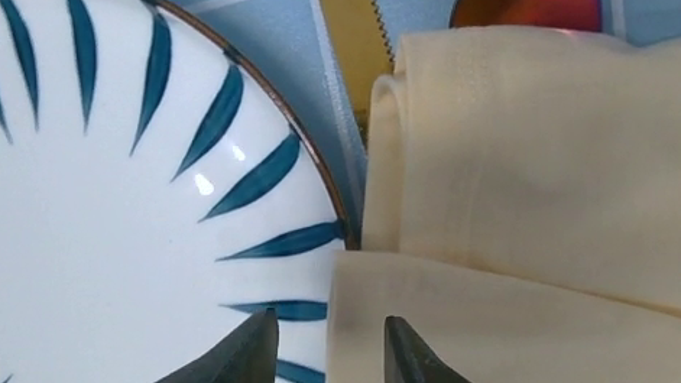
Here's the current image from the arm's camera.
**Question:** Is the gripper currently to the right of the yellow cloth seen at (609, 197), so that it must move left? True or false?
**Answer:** False.

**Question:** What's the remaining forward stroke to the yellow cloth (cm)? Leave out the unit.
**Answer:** 3.5

